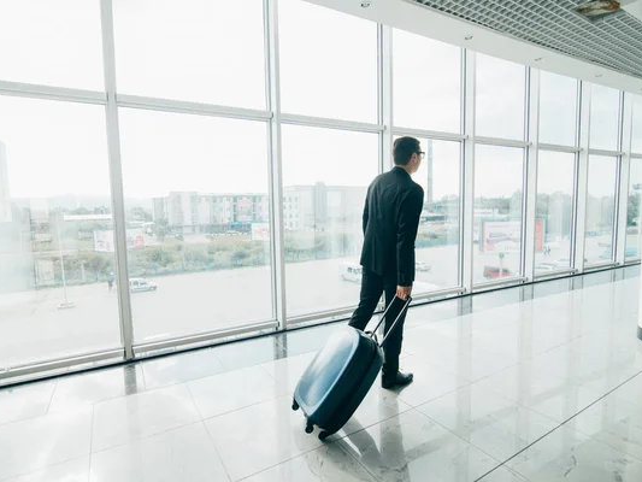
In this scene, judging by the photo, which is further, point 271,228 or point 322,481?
point 271,228

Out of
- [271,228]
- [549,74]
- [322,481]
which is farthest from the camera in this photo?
[549,74]

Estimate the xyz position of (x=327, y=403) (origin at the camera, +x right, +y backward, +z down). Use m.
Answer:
(0.03, -1.85, 0.83)

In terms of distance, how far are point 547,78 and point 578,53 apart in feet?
6.50

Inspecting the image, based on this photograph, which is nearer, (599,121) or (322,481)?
(322,481)

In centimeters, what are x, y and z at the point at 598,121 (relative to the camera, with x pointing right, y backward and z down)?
(504, -666, -218)

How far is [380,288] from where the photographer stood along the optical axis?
100.0 inches

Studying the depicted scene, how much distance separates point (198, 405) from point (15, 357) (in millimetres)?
1674

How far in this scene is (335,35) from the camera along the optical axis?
4070 mm

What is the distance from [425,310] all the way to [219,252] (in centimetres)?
252

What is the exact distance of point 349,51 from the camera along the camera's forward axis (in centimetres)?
414

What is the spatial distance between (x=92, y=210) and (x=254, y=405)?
2.08 m

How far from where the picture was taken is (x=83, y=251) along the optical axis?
117 inches

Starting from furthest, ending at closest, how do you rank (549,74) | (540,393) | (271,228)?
(549,74), (271,228), (540,393)

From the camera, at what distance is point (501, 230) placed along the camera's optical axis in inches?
224

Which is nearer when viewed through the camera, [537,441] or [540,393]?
[537,441]

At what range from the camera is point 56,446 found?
6.23 ft

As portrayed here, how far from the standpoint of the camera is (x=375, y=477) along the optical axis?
164 centimetres

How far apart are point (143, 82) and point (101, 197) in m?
1.03

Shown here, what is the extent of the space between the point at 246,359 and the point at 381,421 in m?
1.35

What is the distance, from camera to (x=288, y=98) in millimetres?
3670

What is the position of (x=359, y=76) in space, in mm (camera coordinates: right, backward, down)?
(442, -4177, -1900)

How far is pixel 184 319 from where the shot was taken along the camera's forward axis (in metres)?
3.41
